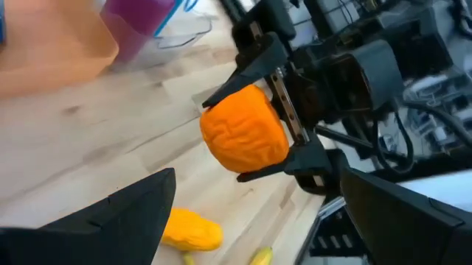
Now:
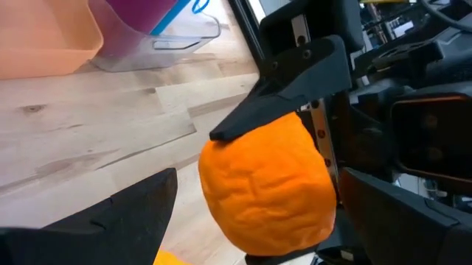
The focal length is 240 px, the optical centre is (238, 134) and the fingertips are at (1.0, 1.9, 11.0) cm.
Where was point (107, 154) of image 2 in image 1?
[132, 141]
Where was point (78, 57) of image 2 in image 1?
[99, 64]
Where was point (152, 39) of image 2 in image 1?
[156, 40]
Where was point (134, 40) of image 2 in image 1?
[142, 44]
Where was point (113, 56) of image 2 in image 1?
[127, 59]
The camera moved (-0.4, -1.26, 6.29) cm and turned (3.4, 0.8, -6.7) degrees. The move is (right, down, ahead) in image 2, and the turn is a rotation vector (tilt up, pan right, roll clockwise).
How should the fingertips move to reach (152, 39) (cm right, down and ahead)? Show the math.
Same point in image 1: (156, 40)
Lens distortion: small
With the camera's turn undone = (156, 40) rotated by (-3.4, -0.8, 6.7) degrees = (165, 47)
Parallax in x = 165 − 152 = 13 px
Pixels from centre = 165 − 238 = -73 px
Depth = (focal length × move right − pixels from centre × move ahead) ÷ parallax = (240 × (-0.4) − (-73) × 6.29) ÷ 13 = (-96 − (-459.17)) ÷ 13 = 363.17 ÷ 13 = 27.9 cm
Right of the camera ≈ -10.1 cm
Down from the camera ≈ -11.2 cm
Offset = (right, down, depth) − fingertips = (-10.1, -11.2, 27.9) − (1.0, 1.9, 11.0) = (-11.1, -13.1, 16.9) cm
Between the fingers? no
